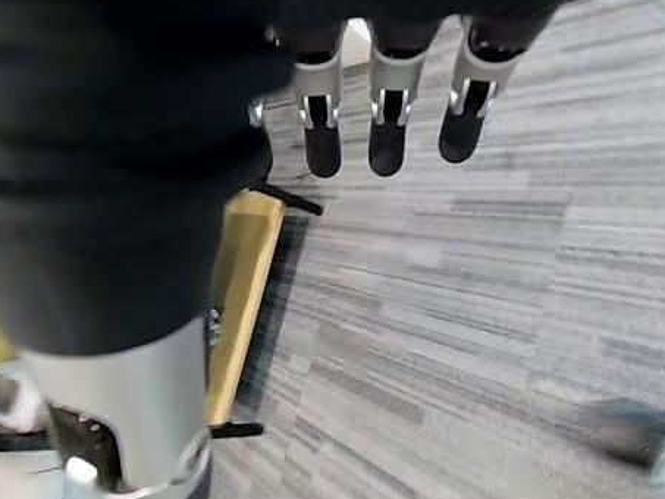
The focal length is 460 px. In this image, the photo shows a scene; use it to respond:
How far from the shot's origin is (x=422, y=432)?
757mm

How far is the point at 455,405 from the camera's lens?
0.732 metres

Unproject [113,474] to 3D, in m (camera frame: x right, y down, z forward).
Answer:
(-0.032, 0.033, 0.066)

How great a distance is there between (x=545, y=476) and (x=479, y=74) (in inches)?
25.37

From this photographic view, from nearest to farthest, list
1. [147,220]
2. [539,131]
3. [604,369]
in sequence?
[147,220], [604,369], [539,131]

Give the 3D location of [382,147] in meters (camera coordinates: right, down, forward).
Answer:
(0.018, -0.037, 0.172)

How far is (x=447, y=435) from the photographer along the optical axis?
2.393 feet

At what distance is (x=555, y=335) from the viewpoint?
661 mm

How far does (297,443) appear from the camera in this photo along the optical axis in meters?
0.942

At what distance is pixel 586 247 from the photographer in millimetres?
665

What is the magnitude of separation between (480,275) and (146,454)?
0.739m

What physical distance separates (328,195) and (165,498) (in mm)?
1014

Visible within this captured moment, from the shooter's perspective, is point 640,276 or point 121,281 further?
point 640,276

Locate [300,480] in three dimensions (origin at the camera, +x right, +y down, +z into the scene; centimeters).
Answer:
(-6.5, 46.1, 91.3)

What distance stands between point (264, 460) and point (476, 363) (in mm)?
537

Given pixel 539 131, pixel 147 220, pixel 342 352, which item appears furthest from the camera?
pixel 342 352

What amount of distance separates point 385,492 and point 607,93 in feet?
2.288

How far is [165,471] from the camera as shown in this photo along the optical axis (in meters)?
0.070

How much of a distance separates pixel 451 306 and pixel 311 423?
38.0 cm

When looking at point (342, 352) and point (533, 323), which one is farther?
point (342, 352)

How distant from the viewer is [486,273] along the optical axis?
0.753m

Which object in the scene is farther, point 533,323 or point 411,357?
point 411,357

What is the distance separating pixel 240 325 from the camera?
3.325ft
